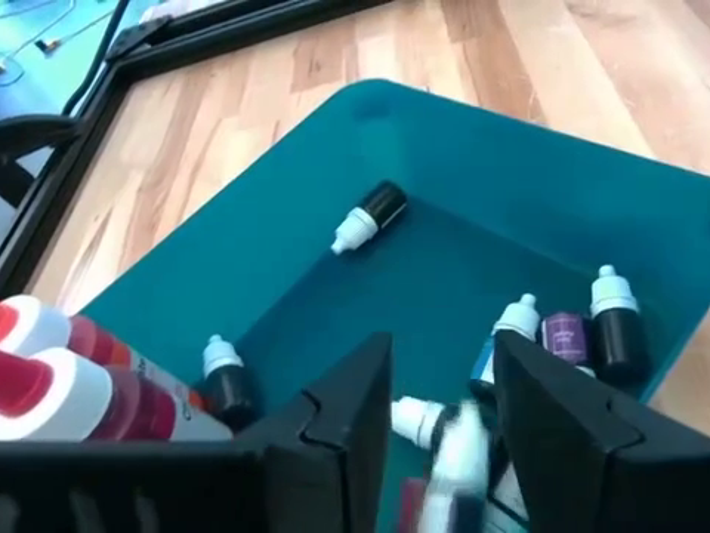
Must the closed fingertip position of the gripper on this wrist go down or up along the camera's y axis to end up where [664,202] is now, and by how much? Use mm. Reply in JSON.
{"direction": "up", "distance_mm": 42}

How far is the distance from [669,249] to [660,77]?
0.159 m

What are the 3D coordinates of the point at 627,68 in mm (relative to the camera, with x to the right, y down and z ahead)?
(167, -121, 277)

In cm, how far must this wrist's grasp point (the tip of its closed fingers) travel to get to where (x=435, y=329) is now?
11.0

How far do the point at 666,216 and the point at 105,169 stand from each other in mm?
407

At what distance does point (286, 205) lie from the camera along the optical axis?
0.791 ft

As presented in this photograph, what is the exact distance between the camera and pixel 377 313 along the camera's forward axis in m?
0.233

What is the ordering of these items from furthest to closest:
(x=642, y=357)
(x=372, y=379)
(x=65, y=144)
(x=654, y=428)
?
1. (x=65, y=144)
2. (x=642, y=357)
3. (x=372, y=379)
4. (x=654, y=428)

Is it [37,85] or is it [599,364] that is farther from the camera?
[37,85]

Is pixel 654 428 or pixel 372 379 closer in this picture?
pixel 654 428

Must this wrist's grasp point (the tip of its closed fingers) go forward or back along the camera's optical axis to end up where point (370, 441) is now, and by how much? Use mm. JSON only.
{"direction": "back", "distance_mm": 32}

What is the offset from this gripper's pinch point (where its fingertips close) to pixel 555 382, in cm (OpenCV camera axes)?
(1.1, -0.1, -3.3)

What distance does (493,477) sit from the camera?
15.3cm

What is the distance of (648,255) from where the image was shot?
0.173 metres

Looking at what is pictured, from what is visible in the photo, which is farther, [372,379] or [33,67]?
[33,67]

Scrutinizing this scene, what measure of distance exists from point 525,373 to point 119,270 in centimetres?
30.4

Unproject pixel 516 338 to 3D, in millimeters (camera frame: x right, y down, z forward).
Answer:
(34, 15, 98)

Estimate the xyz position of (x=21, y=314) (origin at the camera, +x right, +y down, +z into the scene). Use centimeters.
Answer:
(-10.5, 1.5, 16.1)

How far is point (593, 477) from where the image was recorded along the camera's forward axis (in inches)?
2.33

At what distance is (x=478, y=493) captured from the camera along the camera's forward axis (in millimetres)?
141

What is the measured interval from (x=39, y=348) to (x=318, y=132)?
0.145 m

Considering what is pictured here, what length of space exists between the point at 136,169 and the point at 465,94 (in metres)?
0.261

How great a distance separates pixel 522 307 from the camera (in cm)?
19.1

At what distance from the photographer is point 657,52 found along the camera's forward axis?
0.910 feet

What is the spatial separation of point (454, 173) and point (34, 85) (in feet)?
12.075

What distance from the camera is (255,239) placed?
9.36 inches

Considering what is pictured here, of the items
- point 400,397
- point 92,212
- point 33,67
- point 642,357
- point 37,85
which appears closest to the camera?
point 642,357
